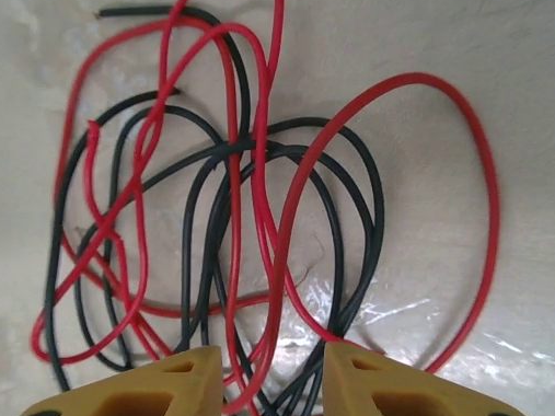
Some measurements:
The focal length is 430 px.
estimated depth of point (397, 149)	5.6 inches
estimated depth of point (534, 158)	5.1 inches
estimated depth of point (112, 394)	2.8 inches
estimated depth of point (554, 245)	5.2 inches
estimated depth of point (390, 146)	5.6 inches
